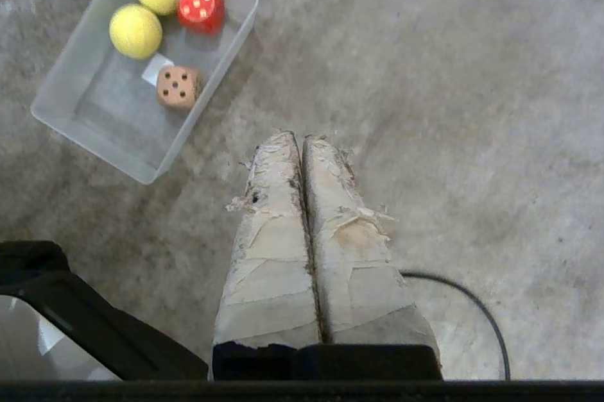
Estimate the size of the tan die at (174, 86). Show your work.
True size ≈ 5.7 cm
Edge pixels: (156, 83), (200, 91)
Apparent size = √((200 - 156)² + (91 - 83)²) = 45 px
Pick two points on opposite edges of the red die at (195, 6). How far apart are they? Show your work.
True size ≈ 6.0 cm
Edge pixels: (178, 2), (225, 15)
Apparent size = √((225 - 178)² + (15 - 2)²) = 49 px
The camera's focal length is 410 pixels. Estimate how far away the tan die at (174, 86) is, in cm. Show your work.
Distance = focal length · true size / apparent size = 410 · 5.7 / 45 = 51.9 cm
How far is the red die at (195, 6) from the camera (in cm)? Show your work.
Distance = focal length · true size / apparent size = 410 · 6.0 / 49 = 50.2 cm
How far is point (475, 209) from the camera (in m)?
0.560
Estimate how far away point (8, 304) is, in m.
0.328
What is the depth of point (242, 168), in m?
0.572
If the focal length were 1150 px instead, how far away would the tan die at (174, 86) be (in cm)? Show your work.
Distance = focal length · true size / apparent size = 1150 · 5.7 / 45 = 145.7 cm
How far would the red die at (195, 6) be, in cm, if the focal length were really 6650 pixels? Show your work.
Distance = focal length · true size / apparent size = 6650 · 6.0 / 49 = 814.3 cm
